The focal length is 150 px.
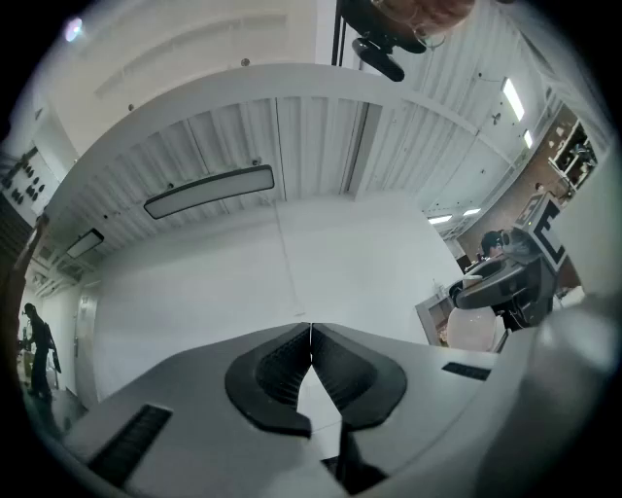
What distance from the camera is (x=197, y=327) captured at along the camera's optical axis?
1.000 metres

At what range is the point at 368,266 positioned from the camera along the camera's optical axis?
4.443 ft

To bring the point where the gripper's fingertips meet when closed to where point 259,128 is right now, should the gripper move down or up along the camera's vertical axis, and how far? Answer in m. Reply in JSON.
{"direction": "up", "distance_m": 1.093}

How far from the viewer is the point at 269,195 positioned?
167.1 centimetres

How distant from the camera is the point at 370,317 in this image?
3.634 feet

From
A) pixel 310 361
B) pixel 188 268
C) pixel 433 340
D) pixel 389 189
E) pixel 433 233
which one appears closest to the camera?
pixel 310 361

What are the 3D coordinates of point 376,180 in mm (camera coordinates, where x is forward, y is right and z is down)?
(1851, 906, -959)

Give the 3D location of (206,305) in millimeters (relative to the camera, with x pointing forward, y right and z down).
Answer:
(1104, -945, 514)

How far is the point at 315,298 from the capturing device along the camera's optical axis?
1.188 meters

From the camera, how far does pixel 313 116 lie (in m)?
1.047

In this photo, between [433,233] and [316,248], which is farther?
[433,233]

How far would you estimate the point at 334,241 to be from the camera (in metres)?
1.485

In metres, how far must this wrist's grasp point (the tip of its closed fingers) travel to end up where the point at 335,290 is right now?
1.174

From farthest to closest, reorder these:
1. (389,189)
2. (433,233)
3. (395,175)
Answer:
(389,189)
(395,175)
(433,233)

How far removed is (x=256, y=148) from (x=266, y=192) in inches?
20.86

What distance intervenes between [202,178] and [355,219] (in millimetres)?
1722

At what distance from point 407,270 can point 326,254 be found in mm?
862

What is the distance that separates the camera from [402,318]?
1.095 metres

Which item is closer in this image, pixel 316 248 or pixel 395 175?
pixel 316 248

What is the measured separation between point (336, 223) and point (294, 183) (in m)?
0.671

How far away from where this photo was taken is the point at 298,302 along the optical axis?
1163 mm

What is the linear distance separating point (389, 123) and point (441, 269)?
1727 mm

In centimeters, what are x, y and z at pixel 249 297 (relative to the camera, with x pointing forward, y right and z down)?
(117.2, -53.8, 41.7)

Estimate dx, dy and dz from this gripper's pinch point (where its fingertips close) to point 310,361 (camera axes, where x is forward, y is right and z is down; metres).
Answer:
(-0.013, -0.009, 0.033)

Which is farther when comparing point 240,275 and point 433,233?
point 433,233

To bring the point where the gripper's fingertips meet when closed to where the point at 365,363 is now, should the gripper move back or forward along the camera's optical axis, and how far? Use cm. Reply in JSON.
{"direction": "back", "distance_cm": 5.8}

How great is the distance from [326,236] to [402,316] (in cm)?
105.6
